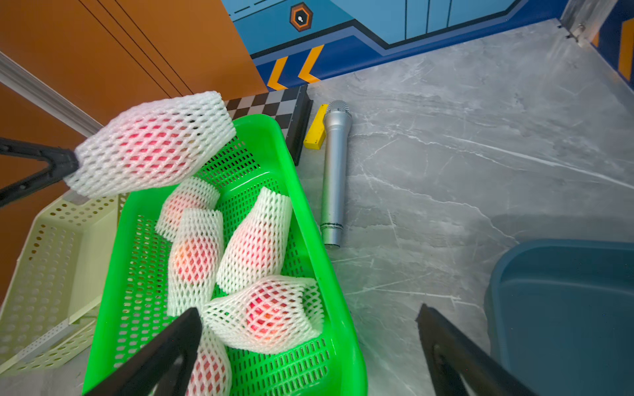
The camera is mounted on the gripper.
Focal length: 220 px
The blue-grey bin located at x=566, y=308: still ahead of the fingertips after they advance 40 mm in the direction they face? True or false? true
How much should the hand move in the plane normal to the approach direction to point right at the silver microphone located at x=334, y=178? right by 32 mm / down by 36 mm
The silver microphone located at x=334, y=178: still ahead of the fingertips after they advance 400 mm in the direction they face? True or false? false
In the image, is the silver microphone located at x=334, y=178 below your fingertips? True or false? false
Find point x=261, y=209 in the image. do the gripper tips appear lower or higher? lower
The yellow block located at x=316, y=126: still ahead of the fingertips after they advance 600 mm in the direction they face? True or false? false
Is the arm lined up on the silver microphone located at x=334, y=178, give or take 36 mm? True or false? false
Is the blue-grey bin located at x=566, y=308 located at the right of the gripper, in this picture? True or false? true
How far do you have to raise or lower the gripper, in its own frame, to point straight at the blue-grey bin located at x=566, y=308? down by 86 mm
